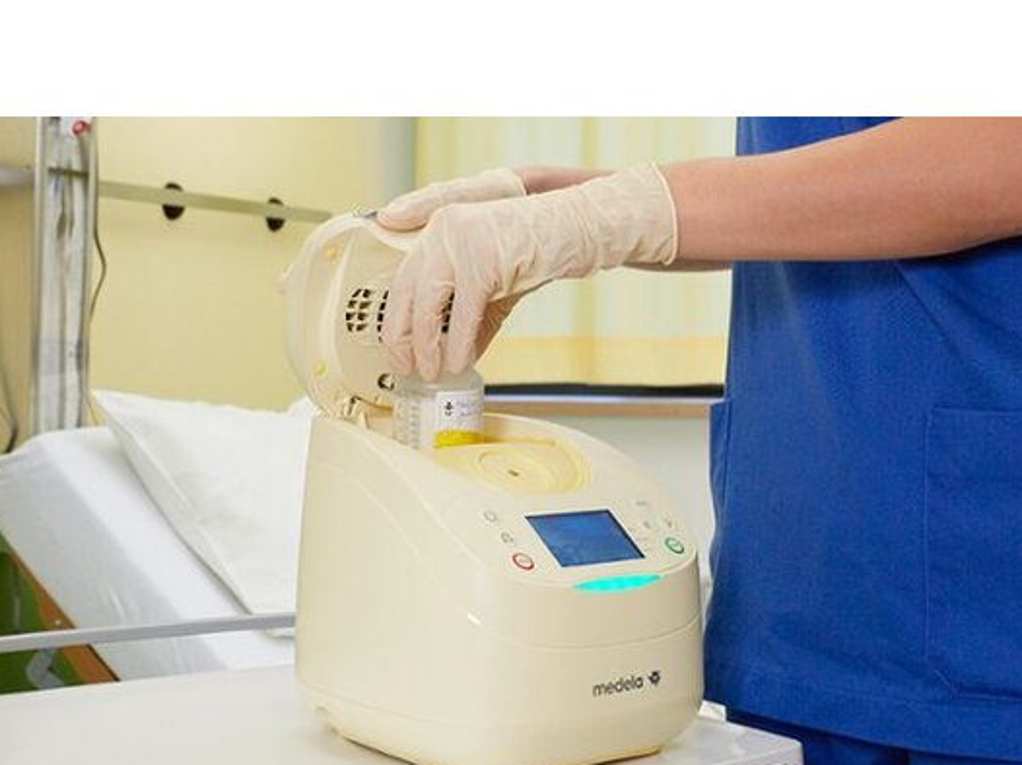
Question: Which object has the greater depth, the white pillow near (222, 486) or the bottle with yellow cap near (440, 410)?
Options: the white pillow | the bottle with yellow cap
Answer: the white pillow

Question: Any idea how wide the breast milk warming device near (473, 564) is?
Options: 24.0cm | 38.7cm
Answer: 24.0cm

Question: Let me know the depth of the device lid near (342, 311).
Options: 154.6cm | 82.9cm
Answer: 154.6cm

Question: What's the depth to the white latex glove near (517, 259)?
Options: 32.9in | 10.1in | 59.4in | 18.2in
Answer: 59.4in

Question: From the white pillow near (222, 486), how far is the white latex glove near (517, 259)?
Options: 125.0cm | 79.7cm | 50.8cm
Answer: 125.0cm

